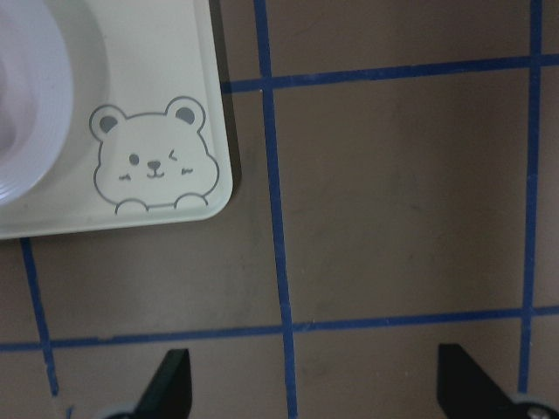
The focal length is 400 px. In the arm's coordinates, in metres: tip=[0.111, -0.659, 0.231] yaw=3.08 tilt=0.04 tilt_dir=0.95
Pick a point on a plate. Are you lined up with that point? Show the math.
Plate: at (31, 113)
Where the gripper would land: (299, 240)
Offset right in the picture ≈ -0.240 m
Offset up in the picture ≈ 0.121 m
Picture right, in the arm's axes = (cos(yaw), sin(yaw)) = (cos(3.08), sin(3.08)) = (-0.998, 0.062)
Picture up, in the arm's axes = (-sin(yaw), cos(yaw)) = (-0.062, -0.998)
Move = offset right × picture right + offset up × picture up = -0.240 × (-0.998, 0.062) + 0.121 × (-0.062, -0.998) = (0.232, -0.136) m
Target = tip + move = (0.111, -0.659) + (0.232, -0.136) = (0.343, -0.795) m
Distance to move = √(0.232² + (-0.136)²) = 0.269 m
Lined up (within 0.02 m)? 0.269 ≥ 0.02, so no
